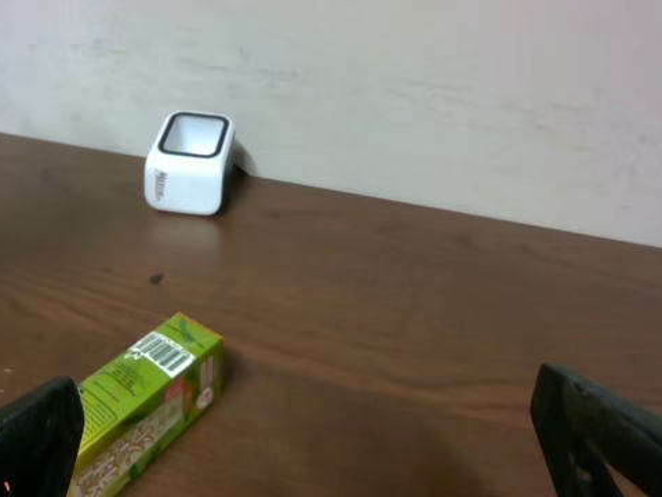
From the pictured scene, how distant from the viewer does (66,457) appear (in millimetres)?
85

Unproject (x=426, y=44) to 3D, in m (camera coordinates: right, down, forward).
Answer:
(0.104, -0.224, 0.498)

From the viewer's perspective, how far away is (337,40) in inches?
20.04

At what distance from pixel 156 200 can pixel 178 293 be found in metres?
0.149

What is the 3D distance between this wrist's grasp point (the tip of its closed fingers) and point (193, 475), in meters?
0.188

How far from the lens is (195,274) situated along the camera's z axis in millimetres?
401

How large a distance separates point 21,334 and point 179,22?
401 millimetres

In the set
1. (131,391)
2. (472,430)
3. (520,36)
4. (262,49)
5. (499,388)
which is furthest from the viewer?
(262,49)

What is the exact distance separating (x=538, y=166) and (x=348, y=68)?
0.824 ft

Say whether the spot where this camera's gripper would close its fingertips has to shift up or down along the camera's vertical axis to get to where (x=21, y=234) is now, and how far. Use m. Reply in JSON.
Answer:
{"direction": "up", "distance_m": 0.049}

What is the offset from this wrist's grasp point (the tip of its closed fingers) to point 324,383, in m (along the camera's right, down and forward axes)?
(0.002, 0.060, 0.220)

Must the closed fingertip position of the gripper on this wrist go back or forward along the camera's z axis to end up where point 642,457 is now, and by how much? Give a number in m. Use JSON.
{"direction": "back", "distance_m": 0.024}

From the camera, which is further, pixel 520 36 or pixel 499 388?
pixel 520 36

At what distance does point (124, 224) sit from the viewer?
45.8 cm

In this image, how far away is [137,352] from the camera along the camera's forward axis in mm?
235

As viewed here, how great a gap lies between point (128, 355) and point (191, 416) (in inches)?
2.25

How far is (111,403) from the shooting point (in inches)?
8.08

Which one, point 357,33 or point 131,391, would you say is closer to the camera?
point 131,391

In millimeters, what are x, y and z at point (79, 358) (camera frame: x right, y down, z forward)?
(-176, 77, 299)

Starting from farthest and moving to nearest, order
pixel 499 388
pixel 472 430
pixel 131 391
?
1. pixel 499 388
2. pixel 472 430
3. pixel 131 391

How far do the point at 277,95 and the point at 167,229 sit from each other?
0.217 meters

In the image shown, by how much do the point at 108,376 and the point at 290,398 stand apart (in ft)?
0.404

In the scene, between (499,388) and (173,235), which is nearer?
(499,388)

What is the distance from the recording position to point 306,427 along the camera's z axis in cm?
28.2

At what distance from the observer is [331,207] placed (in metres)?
0.557

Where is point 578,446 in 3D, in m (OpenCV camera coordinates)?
(0.046, 0.037, 0.086)

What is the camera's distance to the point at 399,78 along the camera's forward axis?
1.700ft
